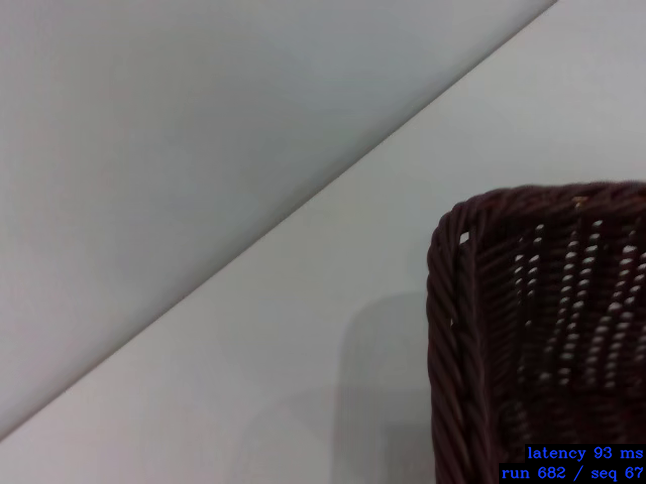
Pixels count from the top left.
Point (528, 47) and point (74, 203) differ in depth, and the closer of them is point (74, 203).
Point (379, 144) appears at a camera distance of 43.5 cm.
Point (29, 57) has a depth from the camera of 22.7 cm.
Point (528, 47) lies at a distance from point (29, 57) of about 37.9 cm.
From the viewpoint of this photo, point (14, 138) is 23.9 cm away.
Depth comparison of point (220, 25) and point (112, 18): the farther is point (220, 25).
